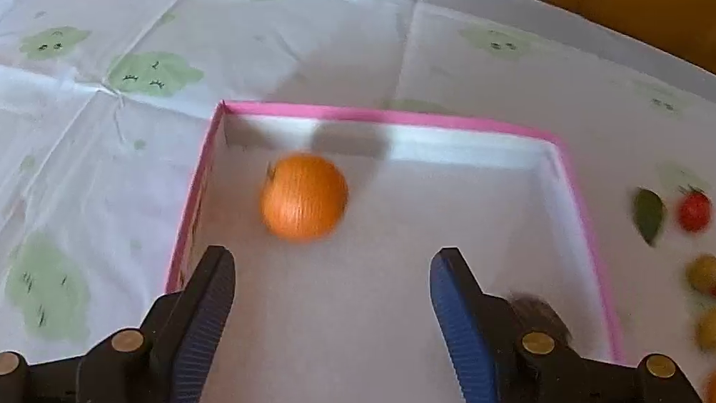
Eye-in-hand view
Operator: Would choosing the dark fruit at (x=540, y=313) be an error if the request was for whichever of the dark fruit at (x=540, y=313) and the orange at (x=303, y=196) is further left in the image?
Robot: yes
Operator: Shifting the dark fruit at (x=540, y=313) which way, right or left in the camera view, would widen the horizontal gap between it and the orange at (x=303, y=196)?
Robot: right
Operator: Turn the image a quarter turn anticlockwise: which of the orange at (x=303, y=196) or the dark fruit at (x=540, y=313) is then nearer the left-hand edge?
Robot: the orange
